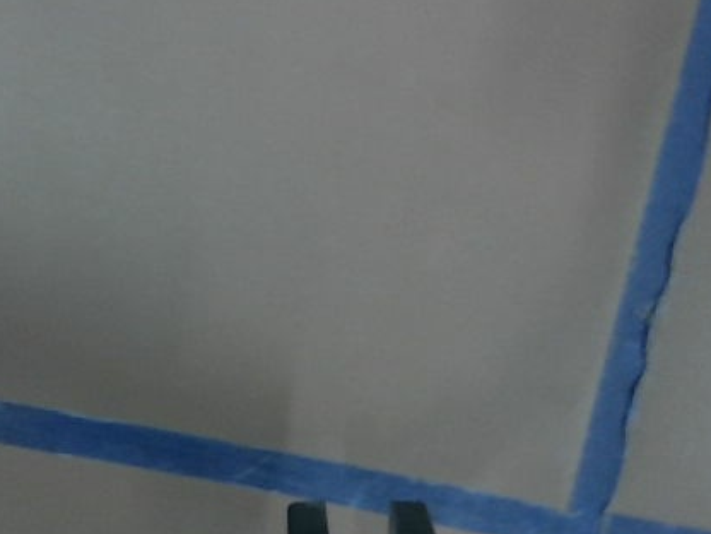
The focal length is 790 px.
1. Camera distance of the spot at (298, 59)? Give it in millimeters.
~166 millimeters
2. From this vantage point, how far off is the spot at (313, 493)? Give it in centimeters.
~18.2 centimeters
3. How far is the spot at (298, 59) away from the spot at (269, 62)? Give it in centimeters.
~0.6 centimeters
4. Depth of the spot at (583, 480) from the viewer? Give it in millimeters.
~185 millimeters
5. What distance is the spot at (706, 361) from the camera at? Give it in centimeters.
~18.3 centimeters
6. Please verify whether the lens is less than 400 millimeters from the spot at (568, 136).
Yes
